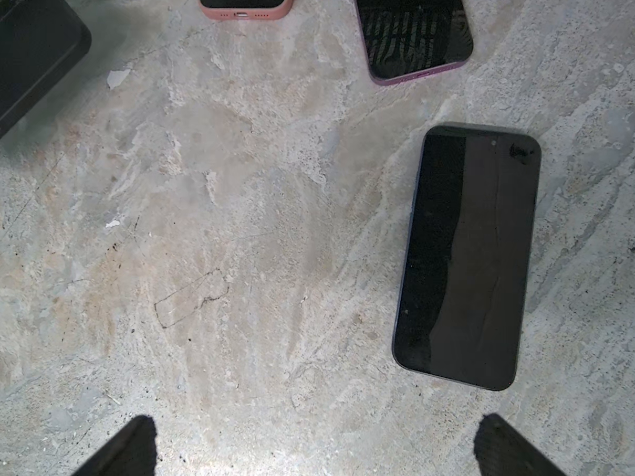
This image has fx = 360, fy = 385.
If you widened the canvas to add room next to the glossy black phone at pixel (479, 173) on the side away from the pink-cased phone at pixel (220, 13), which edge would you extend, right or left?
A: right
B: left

A

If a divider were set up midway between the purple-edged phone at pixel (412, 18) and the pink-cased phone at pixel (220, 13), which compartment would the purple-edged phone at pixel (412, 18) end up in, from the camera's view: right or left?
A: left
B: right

B

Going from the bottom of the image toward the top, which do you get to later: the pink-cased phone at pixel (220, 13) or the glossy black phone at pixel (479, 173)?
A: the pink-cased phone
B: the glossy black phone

A

